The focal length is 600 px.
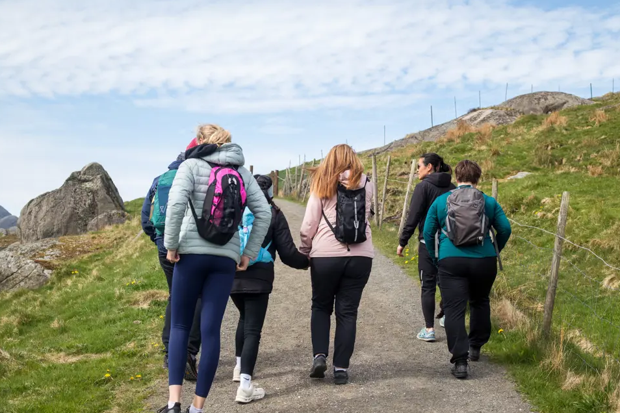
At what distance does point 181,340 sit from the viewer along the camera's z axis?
13.8ft

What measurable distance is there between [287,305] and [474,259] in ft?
13.8

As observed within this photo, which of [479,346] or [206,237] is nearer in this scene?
[206,237]

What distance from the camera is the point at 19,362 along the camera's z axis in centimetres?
746

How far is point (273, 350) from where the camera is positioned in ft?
21.9

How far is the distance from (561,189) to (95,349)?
40.8ft

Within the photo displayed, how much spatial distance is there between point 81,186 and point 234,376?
24.2 m

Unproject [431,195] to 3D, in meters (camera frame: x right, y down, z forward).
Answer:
(1.30, -0.11, 6.46)

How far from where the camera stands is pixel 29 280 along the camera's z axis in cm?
1643

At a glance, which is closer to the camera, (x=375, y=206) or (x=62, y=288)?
(x=62, y=288)

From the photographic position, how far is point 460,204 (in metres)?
5.41

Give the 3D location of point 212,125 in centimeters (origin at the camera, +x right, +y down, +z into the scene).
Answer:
(-72, -60, 448)

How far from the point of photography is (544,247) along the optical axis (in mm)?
12542

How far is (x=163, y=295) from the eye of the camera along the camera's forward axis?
32.9ft

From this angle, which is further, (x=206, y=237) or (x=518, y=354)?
(x=518, y=354)

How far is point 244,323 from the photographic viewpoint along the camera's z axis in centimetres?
514

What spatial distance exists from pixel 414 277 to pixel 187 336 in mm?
7035

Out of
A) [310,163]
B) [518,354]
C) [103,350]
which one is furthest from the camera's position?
[310,163]

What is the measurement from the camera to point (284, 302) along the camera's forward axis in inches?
367

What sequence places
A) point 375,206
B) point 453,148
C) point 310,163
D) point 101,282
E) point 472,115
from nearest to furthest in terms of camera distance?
point 101,282 < point 375,206 < point 453,148 < point 472,115 < point 310,163

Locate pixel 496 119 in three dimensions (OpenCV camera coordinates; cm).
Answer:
(1147, -538, 3720)

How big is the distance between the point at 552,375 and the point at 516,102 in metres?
44.1

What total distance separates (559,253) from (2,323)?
999cm
